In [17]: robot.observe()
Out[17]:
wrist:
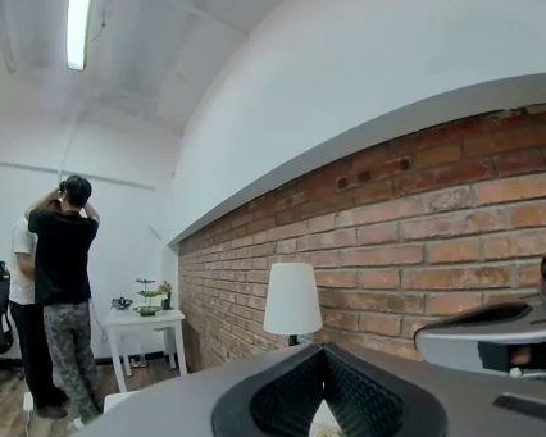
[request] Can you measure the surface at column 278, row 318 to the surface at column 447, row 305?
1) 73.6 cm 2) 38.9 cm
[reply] 2
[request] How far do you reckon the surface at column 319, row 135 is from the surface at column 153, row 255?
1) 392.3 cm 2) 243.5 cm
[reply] 2
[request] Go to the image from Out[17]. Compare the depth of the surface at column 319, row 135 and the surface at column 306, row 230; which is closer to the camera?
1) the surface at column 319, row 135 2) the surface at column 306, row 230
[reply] 1
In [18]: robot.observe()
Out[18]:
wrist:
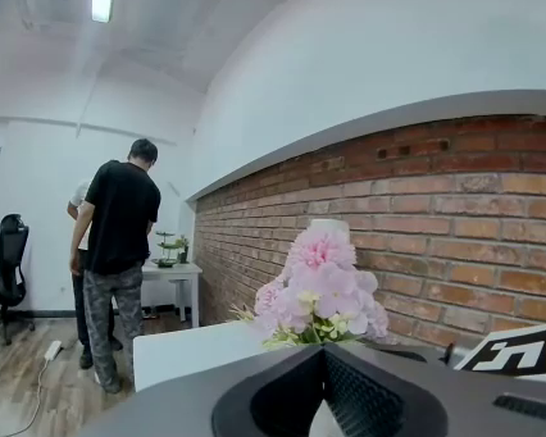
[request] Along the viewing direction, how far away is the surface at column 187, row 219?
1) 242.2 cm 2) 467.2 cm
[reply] 1
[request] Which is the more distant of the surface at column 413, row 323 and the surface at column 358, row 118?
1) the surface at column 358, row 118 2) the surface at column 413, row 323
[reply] 1
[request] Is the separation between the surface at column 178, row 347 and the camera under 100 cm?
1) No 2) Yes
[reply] 2
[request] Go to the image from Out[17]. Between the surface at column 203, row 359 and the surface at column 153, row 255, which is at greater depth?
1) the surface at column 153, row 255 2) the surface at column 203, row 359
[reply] 1
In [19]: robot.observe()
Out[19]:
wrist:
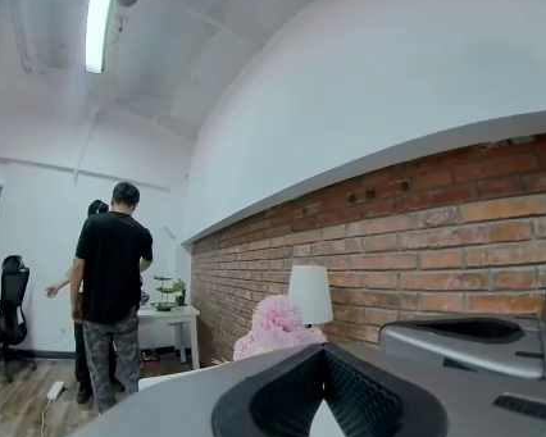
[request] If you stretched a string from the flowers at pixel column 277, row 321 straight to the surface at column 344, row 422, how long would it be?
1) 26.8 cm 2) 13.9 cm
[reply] 2
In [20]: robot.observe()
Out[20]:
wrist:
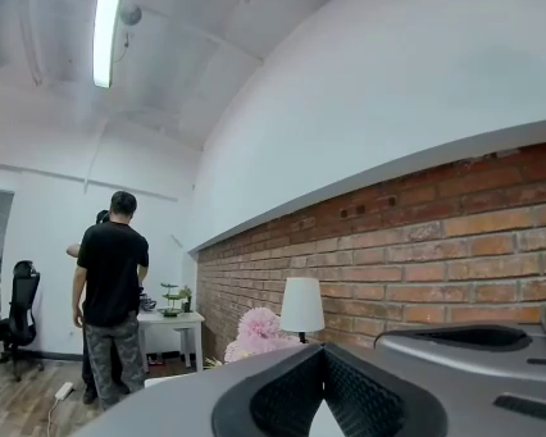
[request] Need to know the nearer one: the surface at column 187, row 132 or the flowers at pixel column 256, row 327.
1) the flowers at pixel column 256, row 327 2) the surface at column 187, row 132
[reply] 1
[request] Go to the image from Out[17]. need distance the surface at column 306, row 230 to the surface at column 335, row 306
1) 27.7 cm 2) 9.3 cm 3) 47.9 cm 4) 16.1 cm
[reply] 1
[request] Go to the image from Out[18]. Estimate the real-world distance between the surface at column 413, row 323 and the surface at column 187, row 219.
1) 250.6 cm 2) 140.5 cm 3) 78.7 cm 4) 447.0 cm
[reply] 1
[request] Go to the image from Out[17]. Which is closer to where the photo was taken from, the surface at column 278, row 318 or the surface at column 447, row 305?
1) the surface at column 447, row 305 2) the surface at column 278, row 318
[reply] 1
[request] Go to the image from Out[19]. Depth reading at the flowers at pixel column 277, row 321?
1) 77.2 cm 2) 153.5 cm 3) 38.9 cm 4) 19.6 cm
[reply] 4
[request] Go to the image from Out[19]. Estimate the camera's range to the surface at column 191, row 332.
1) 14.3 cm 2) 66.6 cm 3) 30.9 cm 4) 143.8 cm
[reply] 4
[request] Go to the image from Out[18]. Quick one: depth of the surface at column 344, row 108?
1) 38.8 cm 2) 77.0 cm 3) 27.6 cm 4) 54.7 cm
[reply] 4
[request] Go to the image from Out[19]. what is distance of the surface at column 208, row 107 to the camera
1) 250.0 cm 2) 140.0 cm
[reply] 1
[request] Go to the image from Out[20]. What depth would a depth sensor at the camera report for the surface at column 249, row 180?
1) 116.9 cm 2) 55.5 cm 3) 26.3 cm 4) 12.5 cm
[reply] 1
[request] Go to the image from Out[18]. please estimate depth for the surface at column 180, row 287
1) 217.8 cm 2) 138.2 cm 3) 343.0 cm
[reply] 1
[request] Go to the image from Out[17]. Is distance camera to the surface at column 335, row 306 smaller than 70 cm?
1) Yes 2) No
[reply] 1
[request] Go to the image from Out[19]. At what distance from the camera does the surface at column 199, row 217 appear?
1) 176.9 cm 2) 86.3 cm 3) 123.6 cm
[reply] 1
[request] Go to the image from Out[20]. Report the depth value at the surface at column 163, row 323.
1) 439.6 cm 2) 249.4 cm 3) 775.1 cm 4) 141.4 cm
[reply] 4
